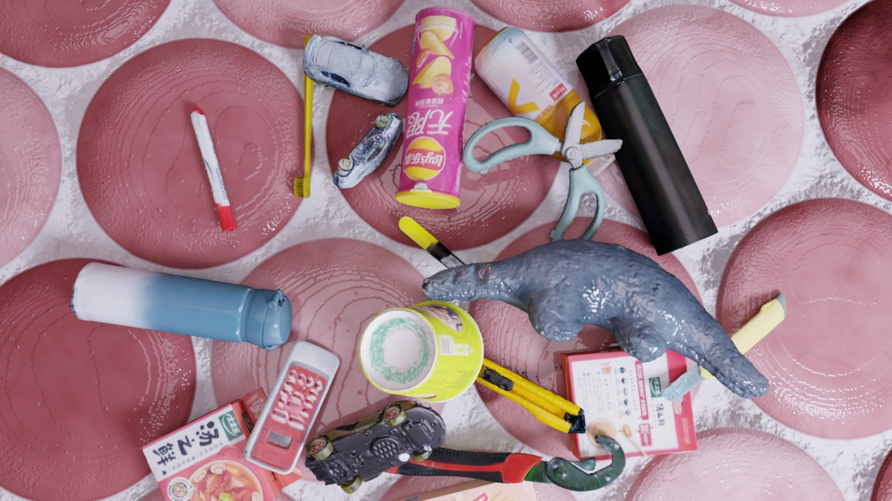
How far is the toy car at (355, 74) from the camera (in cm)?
72.6
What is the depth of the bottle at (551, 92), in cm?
71.3
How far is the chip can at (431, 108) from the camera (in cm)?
71.0
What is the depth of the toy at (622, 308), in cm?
66.8
